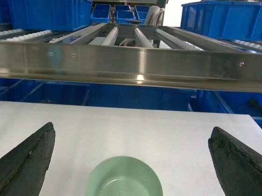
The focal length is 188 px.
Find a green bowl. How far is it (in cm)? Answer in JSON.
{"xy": [124, 179], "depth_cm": 35.8}
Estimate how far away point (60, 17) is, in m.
0.90
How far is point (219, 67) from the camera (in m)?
0.48
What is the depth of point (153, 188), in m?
0.32
